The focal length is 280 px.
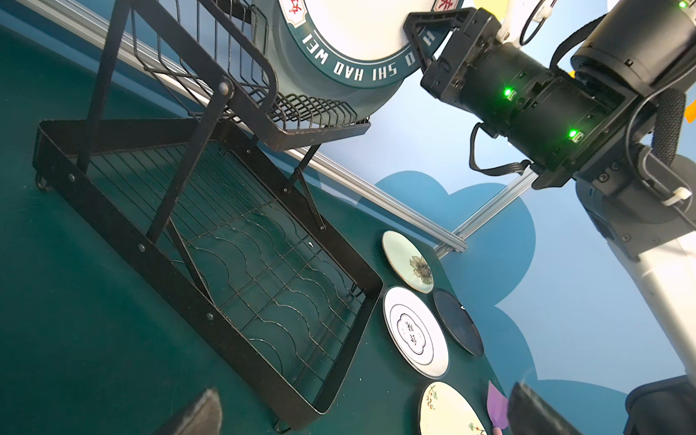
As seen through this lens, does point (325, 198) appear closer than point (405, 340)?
No

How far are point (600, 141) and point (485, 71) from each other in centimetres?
9.5

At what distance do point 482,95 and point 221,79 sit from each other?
20.1cm

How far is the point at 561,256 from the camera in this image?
0.780 meters

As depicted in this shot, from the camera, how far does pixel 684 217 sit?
16.6 cm

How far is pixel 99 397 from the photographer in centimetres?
24.7

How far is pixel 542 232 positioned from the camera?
32.99 inches

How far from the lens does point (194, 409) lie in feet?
0.244

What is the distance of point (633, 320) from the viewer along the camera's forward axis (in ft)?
2.034

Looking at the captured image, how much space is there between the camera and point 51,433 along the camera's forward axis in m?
0.220

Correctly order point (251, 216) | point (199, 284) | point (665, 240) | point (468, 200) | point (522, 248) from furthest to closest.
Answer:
1. point (468, 200)
2. point (522, 248)
3. point (251, 216)
4. point (199, 284)
5. point (665, 240)

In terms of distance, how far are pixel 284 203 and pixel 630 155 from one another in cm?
47.9

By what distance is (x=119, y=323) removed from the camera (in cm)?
29.1

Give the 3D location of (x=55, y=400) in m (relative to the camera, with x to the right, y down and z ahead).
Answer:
(-0.232, 0.135, 0.232)

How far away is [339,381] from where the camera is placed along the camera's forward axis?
1.094ft

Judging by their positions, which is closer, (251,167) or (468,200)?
(251,167)

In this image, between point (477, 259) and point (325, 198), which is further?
point (477, 259)

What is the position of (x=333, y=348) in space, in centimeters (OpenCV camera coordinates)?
(-2.2, 19.2, 43.5)

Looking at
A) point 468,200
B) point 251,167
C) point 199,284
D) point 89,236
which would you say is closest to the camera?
point 199,284

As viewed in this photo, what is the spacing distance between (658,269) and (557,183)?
0.286 ft

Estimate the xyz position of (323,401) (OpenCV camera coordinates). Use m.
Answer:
(-0.027, 0.199, 0.322)

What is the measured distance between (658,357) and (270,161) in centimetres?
90.6

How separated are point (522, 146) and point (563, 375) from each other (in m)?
0.752
